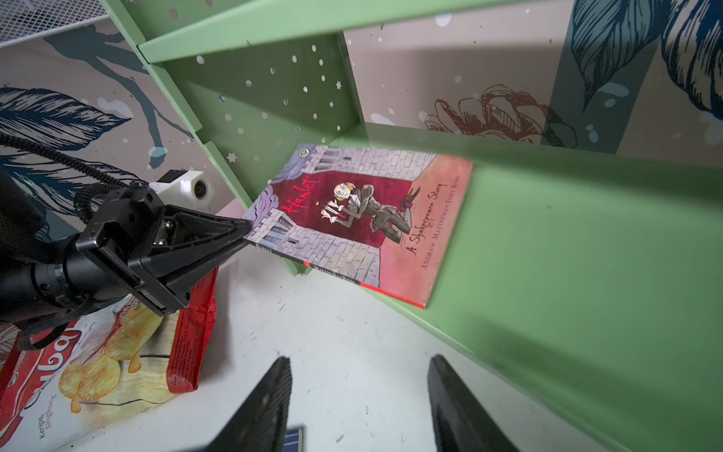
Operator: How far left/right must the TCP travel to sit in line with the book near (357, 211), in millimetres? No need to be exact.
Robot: 3mm to the left
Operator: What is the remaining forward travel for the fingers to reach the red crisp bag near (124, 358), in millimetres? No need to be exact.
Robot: around 122mm
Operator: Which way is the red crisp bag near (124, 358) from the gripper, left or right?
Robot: left
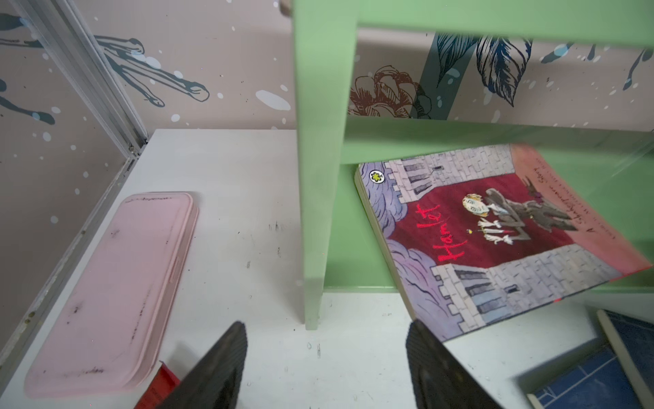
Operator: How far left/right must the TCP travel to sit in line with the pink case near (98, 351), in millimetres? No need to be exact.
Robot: 200mm to the left
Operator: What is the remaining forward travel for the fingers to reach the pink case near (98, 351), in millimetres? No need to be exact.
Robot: around 62mm
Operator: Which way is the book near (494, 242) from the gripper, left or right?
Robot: right
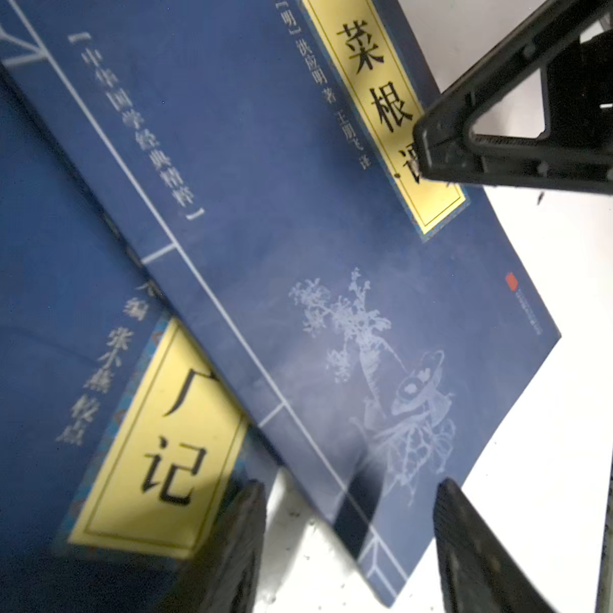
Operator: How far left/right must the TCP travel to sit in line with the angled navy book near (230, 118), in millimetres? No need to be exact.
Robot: 34mm to the left
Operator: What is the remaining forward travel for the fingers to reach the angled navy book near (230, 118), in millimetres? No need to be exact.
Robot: around 49mm
